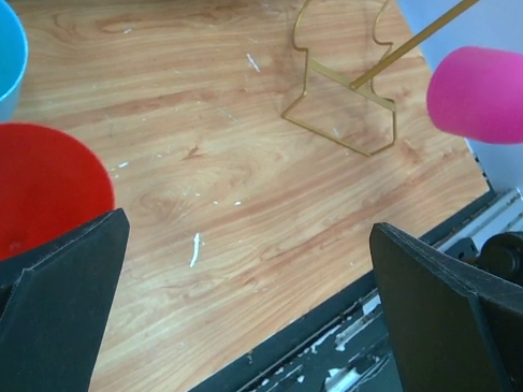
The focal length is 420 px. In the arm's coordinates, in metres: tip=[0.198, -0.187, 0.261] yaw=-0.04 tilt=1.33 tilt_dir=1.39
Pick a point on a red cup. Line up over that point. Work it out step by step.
Red cup: pixel (10, 186)
Spot straight below the gripper: (102, 299)
Error right in the image ≈ -0.083 m
Error up in the image ≈ 0.047 m
Image right, in the arm's axes = (cos(yaw), sin(yaw)) = (cos(-0.04), sin(-0.04)) = (0.999, -0.040)
Image up, in the arm's axes = (-sin(yaw), cos(yaw)) = (0.040, 0.999)
Move = error right × image right + error up × image up = -0.083 × (0.999, -0.040) + 0.047 × (0.040, 0.999) = (-0.081, 0.050) m
Target = tip + move = (0.198, -0.187) + (-0.081, 0.050) = (0.117, -0.137) m
Length of the move = √((-0.081)² + 0.050²) = 0.095 m
Lined up to begin with (within 0.02 m)? 0.095 ≥ 0.02, so no
